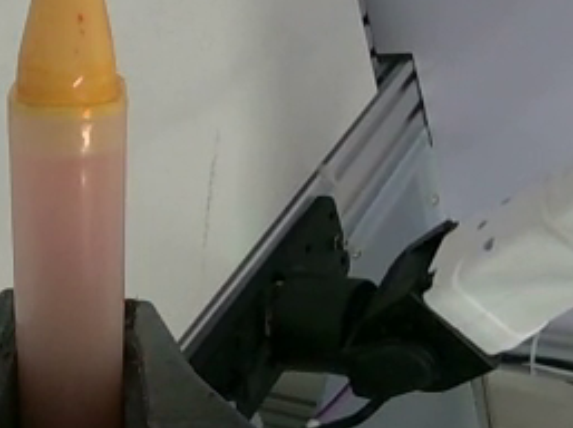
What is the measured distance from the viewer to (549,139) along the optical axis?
77.2 cm

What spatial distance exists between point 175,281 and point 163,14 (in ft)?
0.499

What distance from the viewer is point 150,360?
0.109m

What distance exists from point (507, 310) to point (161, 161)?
196 mm

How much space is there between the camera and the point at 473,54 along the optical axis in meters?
0.752

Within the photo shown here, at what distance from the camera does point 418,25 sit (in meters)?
0.757

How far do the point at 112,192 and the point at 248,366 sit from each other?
0.463m

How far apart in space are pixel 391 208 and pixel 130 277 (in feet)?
1.112

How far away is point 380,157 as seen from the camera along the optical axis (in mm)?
732

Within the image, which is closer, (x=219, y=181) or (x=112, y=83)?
(x=112, y=83)

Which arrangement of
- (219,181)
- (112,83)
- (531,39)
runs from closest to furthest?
(112,83), (219,181), (531,39)

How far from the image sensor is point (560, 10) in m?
0.702

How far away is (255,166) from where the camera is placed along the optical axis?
0.575 m

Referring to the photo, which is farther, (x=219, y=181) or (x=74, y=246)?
(x=219, y=181)

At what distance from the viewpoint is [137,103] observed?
1.522 ft

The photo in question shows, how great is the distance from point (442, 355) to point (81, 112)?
1.388 feet

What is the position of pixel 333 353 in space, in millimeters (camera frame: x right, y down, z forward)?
(26, 84, 541)

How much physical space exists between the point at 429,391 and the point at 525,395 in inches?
23.86

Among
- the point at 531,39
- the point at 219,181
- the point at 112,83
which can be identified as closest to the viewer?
the point at 112,83

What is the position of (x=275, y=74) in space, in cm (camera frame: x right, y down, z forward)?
(-0.9, -9.3, 59.1)

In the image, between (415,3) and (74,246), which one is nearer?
(74,246)

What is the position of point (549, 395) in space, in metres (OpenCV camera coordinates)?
(0.294, 0.208, 1.073)

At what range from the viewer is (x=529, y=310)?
459mm
